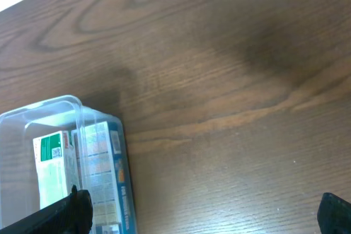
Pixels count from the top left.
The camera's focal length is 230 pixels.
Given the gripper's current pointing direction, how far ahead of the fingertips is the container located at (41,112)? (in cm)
19.3 centimetres more.
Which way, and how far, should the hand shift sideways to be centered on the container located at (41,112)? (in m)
0.206 metres left or so.
